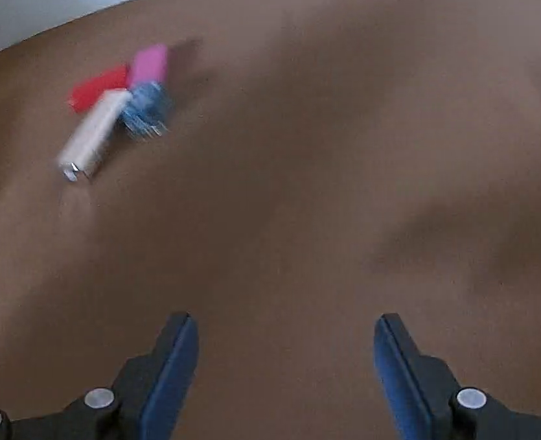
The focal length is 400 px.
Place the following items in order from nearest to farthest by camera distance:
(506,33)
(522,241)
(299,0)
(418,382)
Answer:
1. (418,382)
2. (522,241)
3. (506,33)
4. (299,0)

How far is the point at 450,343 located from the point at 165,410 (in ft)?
0.385

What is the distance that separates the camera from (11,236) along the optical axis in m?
0.254

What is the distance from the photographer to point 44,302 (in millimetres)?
211

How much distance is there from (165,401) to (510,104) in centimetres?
24.9

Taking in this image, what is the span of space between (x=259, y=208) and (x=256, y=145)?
51 mm

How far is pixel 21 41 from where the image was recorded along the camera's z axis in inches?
24.65

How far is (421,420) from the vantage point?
72mm

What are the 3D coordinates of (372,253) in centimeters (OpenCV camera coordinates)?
(4.7, 1.6, 18.1)

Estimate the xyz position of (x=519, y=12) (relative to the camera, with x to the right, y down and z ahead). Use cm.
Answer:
(22.6, -18.9, 27.7)

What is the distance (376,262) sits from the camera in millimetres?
178

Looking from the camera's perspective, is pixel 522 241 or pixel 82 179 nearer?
pixel 522 241

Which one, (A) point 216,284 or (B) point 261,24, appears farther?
(B) point 261,24

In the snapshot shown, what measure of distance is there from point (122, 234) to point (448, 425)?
20.6cm

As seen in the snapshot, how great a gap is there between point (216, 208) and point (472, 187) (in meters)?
0.139

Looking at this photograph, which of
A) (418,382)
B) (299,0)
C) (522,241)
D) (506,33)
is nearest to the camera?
(418,382)

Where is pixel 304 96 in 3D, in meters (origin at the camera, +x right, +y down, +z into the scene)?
(0.023, -0.084, 0.264)

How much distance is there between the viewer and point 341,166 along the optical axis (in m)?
0.218

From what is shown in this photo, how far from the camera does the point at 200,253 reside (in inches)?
8.14

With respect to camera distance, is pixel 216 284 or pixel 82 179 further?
pixel 82 179

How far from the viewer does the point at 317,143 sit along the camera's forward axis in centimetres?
23.3

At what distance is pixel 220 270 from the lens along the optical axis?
0.197 meters

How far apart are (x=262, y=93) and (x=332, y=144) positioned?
8.0cm
